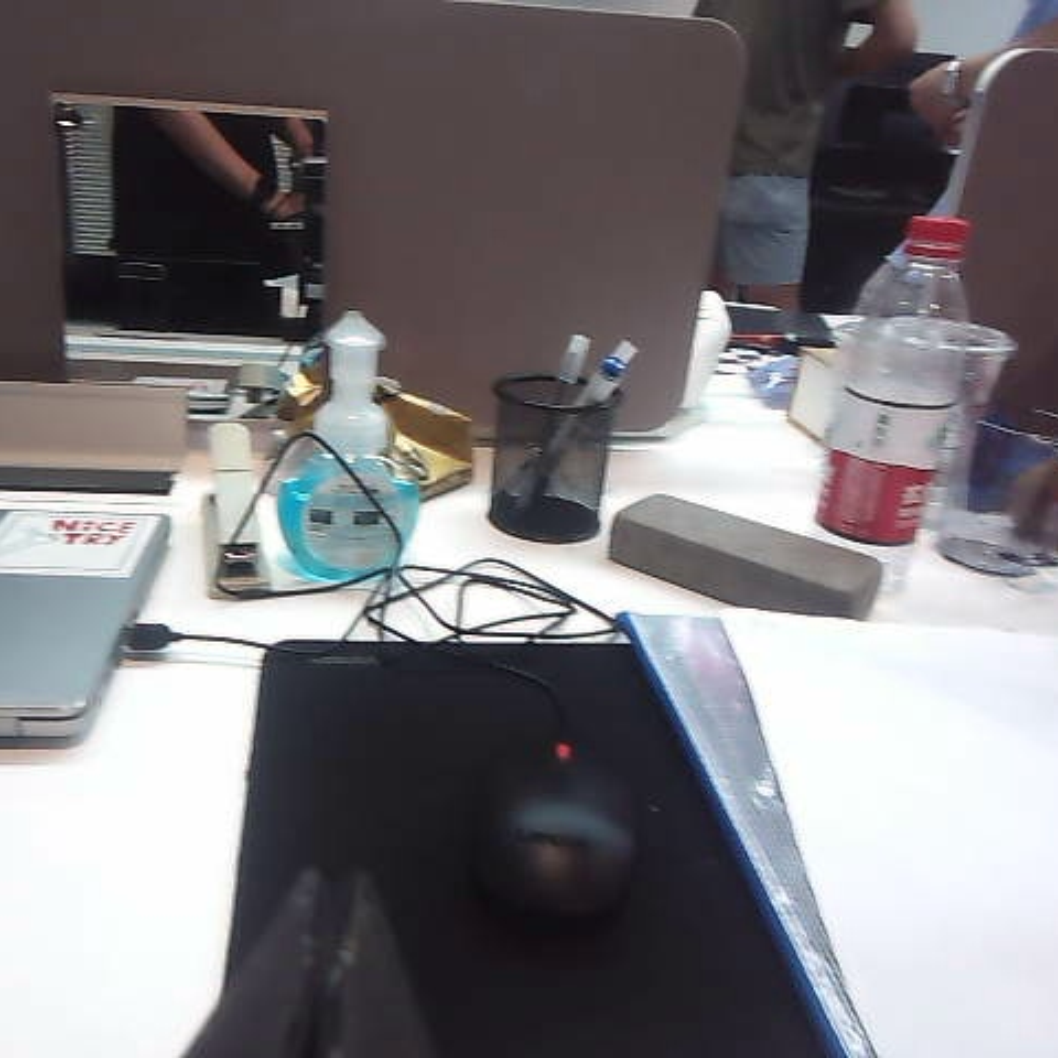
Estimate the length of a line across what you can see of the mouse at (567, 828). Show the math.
True span ≈ 5.8 cm
Edges: (477, 828), (633, 828)
Apparent span = 633 - 477 = 156 px
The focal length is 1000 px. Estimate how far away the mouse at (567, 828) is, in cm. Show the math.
Depth = focal length × true span / apparent span = 1000 × 5.8 / 156 = 37.2 cm
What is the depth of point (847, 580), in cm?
58.5
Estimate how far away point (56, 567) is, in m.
0.557
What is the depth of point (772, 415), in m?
1.042
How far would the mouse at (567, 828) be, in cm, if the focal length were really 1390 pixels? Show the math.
Depth = focal length × true span / apparent span = 1390 × 5.8 / 156 = 51.7 cm
